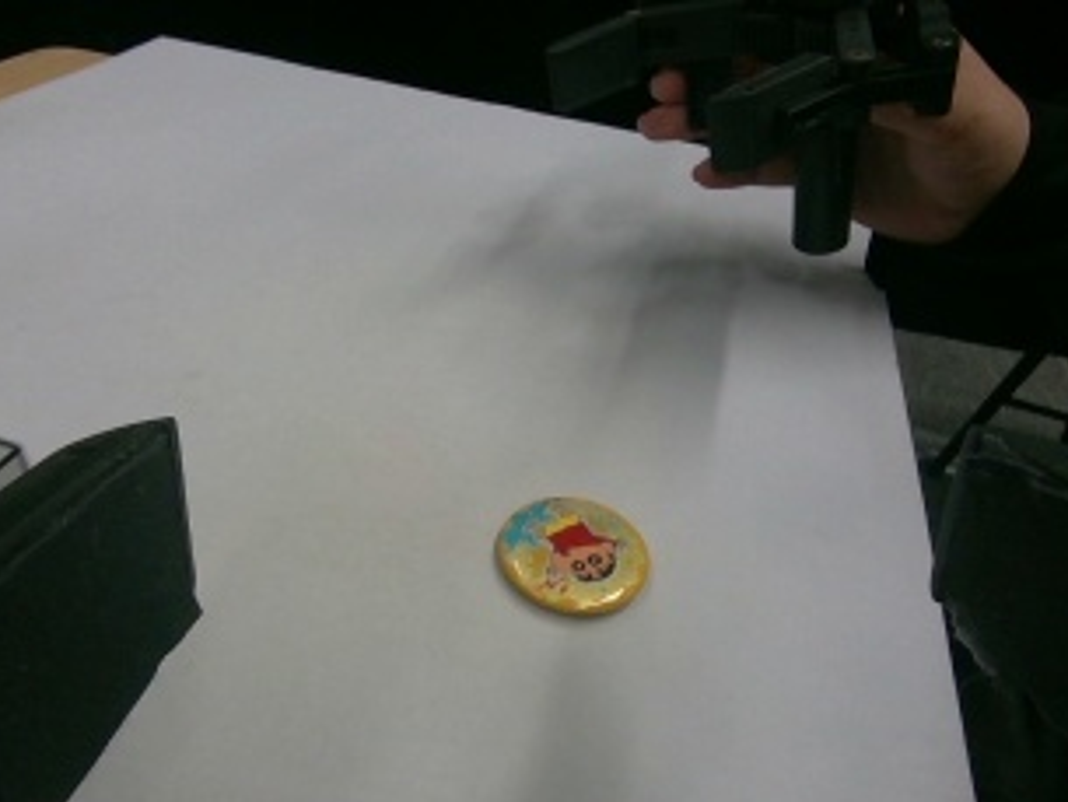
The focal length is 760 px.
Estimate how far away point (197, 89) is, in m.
0.486
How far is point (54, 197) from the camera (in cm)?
36.2
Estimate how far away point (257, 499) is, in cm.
23.1
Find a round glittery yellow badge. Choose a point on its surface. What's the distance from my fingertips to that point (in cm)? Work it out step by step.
Where the fingertips would meet: at (558, 434), depth ~ 11.2 cm
Round glittery yellow badge: at (569, 548), depth ~ 22.1 cm
Forward = object depth - fingertip depth = 22.1 - 11.2 = 10.9 cm
Right of the fingertips ~ 1.3 cm
Down from the fingertips ~ 3.5 cm
Straight-line distance = sqrt(forward**2 + right**2 + down**2) = sqrt(10.9**2 + 1.3**2 + 3.5**2) = 11.5 cm
